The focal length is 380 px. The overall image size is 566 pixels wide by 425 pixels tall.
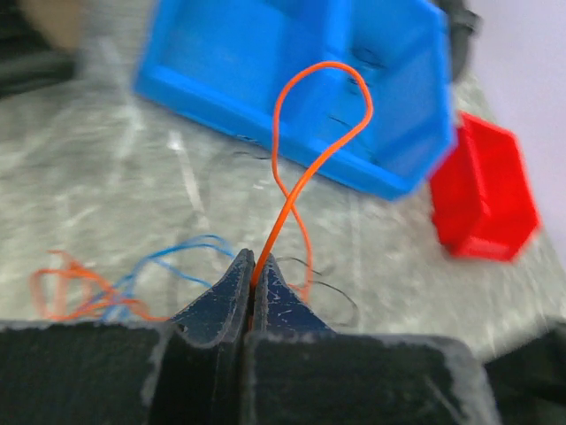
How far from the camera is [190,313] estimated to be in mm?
85

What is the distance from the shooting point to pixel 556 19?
62.9 cm

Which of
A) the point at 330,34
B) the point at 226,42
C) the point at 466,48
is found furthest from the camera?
the point at 466,48

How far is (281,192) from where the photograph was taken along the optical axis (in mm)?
406

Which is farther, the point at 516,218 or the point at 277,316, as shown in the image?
the point at 516,218

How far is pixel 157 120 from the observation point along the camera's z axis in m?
0.361

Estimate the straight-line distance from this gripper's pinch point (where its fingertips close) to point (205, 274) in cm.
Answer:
19.9

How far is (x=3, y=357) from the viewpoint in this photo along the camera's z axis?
32 mm

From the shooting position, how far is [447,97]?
41.8 cm

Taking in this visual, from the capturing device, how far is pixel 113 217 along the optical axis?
0.312 m

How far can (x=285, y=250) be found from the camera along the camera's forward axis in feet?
1.265

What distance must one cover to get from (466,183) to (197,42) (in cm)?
35.8

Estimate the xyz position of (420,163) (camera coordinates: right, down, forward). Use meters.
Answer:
(0.148, -0.053, 0.413)

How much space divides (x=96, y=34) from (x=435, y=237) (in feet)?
1.494

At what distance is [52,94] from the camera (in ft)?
1.047

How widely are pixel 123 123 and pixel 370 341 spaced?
1.169 feet

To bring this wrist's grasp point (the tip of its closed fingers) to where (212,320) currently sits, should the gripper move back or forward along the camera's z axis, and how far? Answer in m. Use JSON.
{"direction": "back", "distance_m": 0.069}

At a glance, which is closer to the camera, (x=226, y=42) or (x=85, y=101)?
(x=85, y=101)

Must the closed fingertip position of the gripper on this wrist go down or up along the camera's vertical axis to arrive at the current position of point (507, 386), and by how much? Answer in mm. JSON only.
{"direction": "down", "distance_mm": 59}

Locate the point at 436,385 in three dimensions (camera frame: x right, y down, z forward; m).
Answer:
(0.013, 0.014, 0.031)

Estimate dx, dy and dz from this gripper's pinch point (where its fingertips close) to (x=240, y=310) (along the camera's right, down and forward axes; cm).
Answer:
(-0.1, 0.4, -6.1)

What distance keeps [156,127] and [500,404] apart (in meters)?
0.331

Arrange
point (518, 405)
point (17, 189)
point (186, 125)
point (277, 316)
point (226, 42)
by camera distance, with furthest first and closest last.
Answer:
point (226, 42), point (186, 125), point (17, 189), point (518, 405), point (277, 316)

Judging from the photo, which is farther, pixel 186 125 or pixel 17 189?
pixel 186 125

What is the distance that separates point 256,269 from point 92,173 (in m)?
0.252

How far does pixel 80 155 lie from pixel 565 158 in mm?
733

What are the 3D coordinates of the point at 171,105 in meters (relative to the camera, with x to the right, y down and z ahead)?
(-0.102, -0.097, 0.344)
